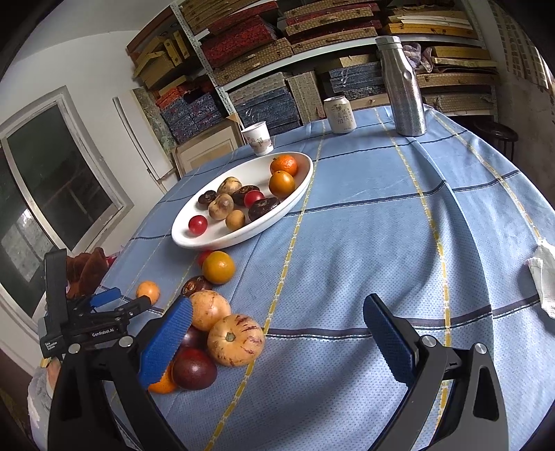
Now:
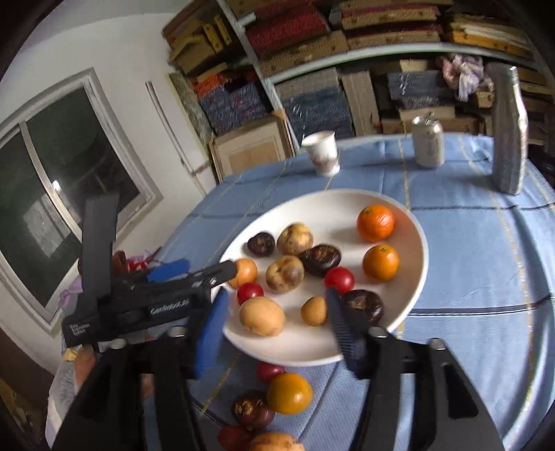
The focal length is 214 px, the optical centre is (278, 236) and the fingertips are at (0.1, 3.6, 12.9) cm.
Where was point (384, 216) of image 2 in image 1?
[289, 160]
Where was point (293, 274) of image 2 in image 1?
[225, 203]
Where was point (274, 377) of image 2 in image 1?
[207, 257]
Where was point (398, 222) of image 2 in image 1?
[299, 162]
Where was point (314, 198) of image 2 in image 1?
[246, 164]
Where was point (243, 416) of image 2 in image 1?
[188, 292]
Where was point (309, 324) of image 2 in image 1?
[232, 225]
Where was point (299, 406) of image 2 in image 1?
[222, 269]
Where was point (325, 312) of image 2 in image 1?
[242, 216]
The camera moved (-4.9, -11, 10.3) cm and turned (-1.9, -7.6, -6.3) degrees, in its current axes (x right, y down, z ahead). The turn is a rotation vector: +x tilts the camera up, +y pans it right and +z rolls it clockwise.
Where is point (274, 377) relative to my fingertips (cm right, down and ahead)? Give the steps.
Same point in image 1: (207, 257)
Lens distortion: too large to triangulate
Depth: about 15.8 cm
Right of the camera: about -0.4 cm
Down from the camera: about 12.4 cm
Offset = (right, down, depth) - fingertips = (-0.4, 12.4, 15.8) - (0.1, 3.6, 12.9) = (-0.5, 8.8, 2.9) cm
Is that point where the fingertips would close? no
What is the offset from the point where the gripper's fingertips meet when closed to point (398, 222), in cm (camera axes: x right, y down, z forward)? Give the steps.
Same point in image 1: (299, 162)
Lens distortion: large, but it has little effect on this depth
With the camera's turn undone = (299, 162) rotated by (1.9, 7.6, 6.3) degrees = (337, 156)
Shift in y = 156 - 222 = -66 px
Pixels from centre = 156 - 236 = -80 px
Depth = (focal length * move down - pixels from centre * move ahead) / shift = (214 * (-11) - (-80) * 10.3) / (-66) = (-2354 - (-824)) / (-66) = -1530 / (-66) = 23.2 cm
Right of the camera: about 14.6 cm
Down from the camera: about -1.8 cm
Offset = (right, down, depth) - fingertips = (14.6, -1.8, 23.2) - (0.1, 3.6, 12.9) = (14.5, -5.4, 10.3) cm
Is that point where the fingertips would close? no
